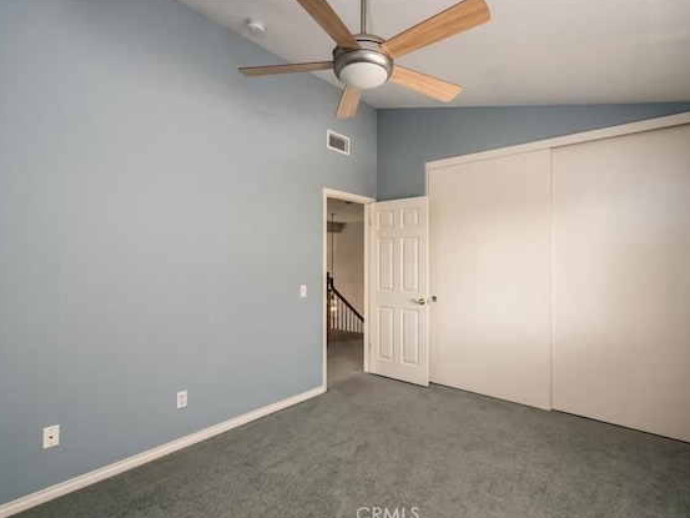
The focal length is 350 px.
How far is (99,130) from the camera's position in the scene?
2222 millimetres

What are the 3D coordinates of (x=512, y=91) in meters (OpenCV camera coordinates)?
(1.41, -1.41, 2.89)

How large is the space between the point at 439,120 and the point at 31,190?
339cm

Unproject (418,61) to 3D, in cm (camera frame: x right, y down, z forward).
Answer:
(57, -149, 265)

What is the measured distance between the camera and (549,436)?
2.59 metres

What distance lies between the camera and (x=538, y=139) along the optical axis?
3101mm

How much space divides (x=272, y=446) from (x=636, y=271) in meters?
3.05

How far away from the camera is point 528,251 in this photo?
315 cm

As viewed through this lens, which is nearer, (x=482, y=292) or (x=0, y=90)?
(x=0, y=90)

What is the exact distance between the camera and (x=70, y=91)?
2.12 meters

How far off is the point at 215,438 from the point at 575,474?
2.48 meters

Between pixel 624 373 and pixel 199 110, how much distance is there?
12.7ft

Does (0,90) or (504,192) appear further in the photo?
(504,192)

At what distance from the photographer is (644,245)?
2576mm

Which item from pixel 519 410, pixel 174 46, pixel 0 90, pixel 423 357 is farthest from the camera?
pixel 423 357

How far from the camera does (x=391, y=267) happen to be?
3.98m

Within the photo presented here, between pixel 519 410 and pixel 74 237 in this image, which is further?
pixel 519 410

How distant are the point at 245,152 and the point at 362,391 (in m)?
2.51

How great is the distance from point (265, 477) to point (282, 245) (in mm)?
1793

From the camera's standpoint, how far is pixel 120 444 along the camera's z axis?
7.59 ft

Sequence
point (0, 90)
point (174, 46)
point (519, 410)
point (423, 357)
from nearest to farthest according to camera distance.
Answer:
point (0, 90), point (174, 46), point (519, 410), point (423, 357)

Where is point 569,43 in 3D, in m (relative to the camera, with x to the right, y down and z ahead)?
(1.34, -1.28, 2.01)

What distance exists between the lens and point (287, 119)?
326cm
